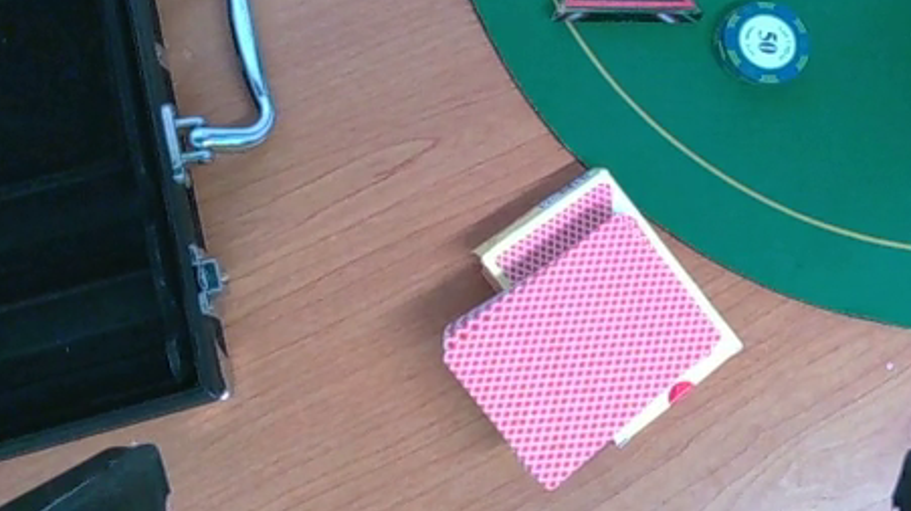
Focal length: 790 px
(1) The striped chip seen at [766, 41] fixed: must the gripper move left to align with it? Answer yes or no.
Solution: no
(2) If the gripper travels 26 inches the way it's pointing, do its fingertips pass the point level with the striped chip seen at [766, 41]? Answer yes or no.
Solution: yes
